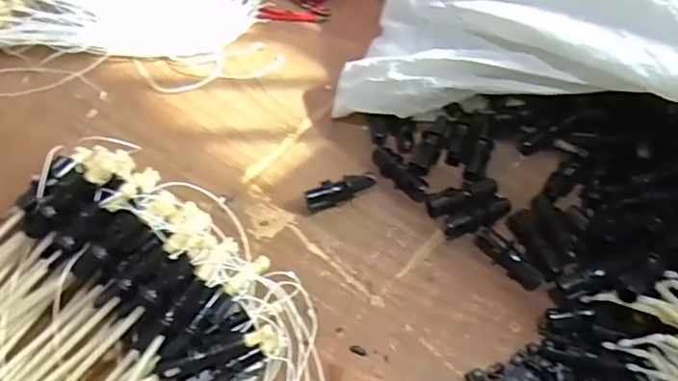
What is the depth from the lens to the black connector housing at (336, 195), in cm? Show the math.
Opposite edges: (305, 201), (375, 178)
Physical span parallel to the image plane ≈ 7.0 cm
Span in the image = √((375 − 305)² + (201 − 178)²) = 74 px
Focal length ≈ 560 px
Distance from the camera = focal length × physical span ÷ span in the image = 560 × 7.0 ÷ 74 = 53.0 cm
